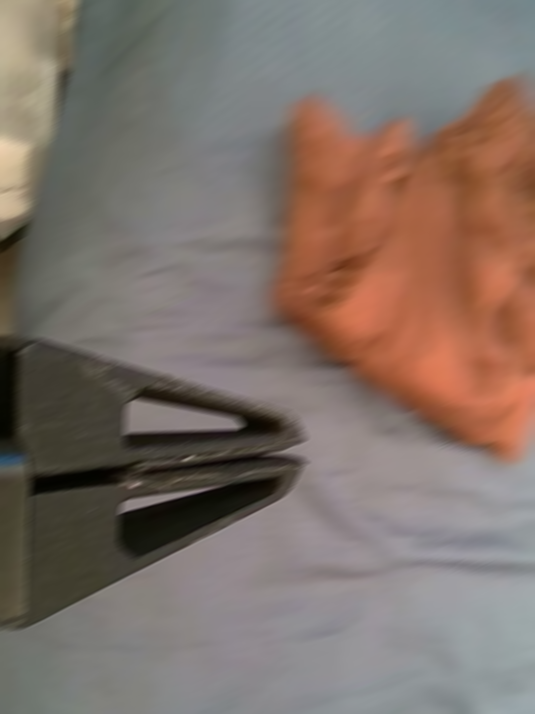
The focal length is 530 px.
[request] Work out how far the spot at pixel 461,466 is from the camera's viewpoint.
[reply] About 41.3 cm
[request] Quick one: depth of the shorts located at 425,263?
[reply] About 36.8 cm
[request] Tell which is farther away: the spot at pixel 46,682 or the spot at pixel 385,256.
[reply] The spot at pixel 385,256
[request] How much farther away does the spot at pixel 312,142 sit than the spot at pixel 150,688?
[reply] About 5.6 cm
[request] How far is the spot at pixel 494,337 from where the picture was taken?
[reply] About 39.2 cm
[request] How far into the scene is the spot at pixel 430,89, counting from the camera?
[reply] About 42.7 cm
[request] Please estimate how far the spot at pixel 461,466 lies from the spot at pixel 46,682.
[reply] About 32.3 cm
